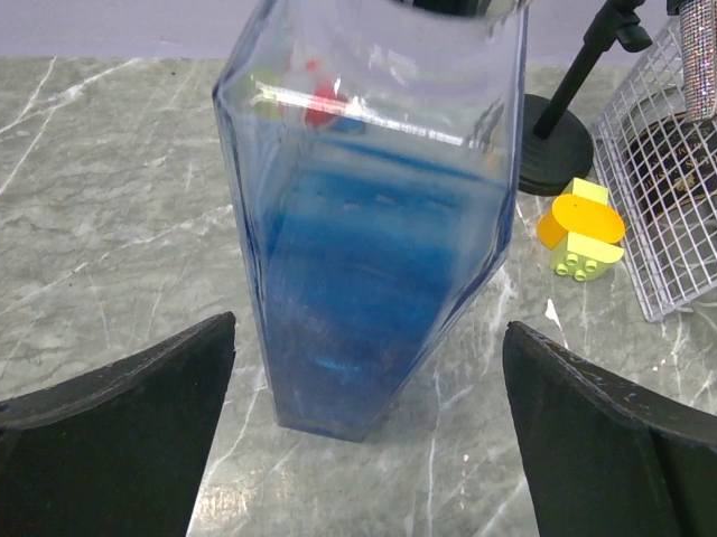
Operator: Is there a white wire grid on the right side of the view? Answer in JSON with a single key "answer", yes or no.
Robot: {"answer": "yes"}
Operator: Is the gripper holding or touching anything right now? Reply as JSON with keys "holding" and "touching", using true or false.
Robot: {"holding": false, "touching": false}
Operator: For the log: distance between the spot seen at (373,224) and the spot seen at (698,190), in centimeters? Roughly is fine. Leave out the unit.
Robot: 35
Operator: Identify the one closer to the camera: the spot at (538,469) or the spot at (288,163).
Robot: spot at (288,163)
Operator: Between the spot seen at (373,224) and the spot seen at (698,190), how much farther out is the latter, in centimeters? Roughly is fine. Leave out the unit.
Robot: 24
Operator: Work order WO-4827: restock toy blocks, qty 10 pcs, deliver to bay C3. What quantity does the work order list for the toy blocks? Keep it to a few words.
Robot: 10 pcs
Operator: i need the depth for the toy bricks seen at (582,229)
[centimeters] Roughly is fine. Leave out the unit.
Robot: 38
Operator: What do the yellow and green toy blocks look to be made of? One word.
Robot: Plastic
